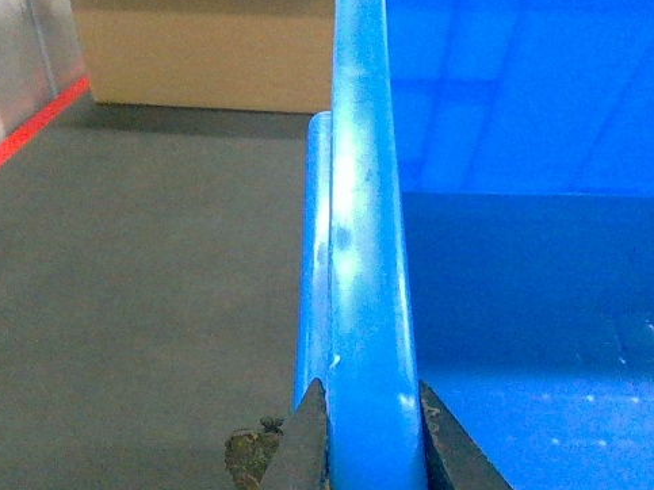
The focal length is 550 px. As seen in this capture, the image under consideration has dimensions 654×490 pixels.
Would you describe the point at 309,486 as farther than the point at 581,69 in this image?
No

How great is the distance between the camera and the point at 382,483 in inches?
3.11

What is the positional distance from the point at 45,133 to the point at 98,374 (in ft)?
2.049

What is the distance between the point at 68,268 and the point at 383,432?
1.998 feet

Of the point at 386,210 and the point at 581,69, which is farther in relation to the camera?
the point at 581,69

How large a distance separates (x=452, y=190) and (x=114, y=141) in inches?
29.46

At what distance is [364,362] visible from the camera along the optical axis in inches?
3.60

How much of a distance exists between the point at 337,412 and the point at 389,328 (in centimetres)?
1.8

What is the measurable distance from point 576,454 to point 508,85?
0.176 meters

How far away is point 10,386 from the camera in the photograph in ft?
1.518

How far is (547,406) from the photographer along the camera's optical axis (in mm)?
258

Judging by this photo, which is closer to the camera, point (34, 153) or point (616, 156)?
point (616, 156)

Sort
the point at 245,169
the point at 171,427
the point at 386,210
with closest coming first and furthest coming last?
1. the point at 386,210
2. the point at 171,427
3. the point at 245,169

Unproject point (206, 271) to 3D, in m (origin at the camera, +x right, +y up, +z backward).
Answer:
(-0.136, -0.030, -0.618)

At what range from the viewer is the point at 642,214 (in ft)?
1.037

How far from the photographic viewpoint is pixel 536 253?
302 millimetres

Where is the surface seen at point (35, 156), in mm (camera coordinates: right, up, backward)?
(-457, 139, -865)

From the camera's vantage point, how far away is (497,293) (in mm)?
291

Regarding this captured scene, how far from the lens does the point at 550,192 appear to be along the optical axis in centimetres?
31.8

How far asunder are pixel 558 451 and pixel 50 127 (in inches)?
38.37

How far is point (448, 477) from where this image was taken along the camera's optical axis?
0.244 ft

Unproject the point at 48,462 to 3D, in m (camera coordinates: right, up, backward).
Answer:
(-0.209, -0.163, -0.400)

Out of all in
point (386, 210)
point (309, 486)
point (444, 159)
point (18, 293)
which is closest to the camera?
point (309, 486)
